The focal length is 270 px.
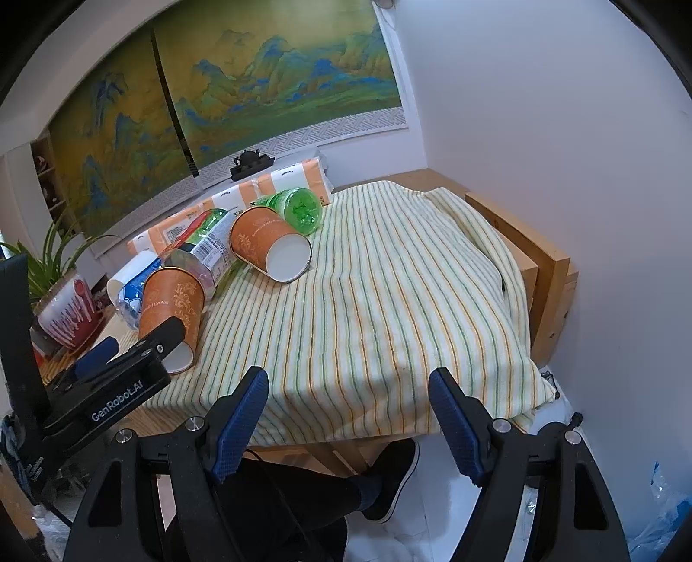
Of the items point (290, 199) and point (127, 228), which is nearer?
point (290, 199)

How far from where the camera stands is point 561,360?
29.02 inches

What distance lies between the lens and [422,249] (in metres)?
0.252

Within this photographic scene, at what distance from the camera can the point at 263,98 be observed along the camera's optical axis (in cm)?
130.2

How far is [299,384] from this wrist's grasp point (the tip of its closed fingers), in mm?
55

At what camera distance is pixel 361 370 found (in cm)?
16.7

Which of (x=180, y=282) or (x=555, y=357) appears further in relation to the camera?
(x=555, y=357)

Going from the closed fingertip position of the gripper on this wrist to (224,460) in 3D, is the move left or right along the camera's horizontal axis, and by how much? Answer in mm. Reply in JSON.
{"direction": "left", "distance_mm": 38}

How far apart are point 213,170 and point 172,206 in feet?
1.463

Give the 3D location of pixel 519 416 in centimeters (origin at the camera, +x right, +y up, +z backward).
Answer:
(12.4, -8.4, -15.0)

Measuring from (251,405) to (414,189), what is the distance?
148.3 centimetres

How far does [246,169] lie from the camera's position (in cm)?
115.6

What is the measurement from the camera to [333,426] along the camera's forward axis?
0.626ft

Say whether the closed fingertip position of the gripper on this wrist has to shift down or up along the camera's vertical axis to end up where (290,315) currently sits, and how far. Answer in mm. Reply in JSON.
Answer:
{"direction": "up", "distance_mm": 23}

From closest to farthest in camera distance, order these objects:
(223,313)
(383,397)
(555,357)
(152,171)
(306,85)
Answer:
1. (383,397)
2. (223,313)
3. (555,357)
4. (306,85)
5. (152,171)

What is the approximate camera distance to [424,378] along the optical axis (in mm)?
155

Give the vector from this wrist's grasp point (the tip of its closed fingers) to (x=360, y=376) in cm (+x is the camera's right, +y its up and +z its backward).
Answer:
(0.7, -1.2, -3.6)

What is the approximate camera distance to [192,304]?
22.3 cm

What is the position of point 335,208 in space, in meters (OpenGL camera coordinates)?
(-0.019, 0.152, -0.424)

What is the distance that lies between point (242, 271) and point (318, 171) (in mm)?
217

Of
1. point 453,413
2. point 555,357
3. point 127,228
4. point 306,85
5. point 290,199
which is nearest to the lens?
point 453,413

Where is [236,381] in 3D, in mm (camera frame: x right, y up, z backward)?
(-84, -62, -183)

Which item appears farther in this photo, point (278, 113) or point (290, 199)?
point (278, 113)

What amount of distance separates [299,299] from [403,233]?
0.138m

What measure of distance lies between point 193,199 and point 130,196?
2.076ft

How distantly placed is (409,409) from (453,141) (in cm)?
144.0

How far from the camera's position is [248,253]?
265 mm
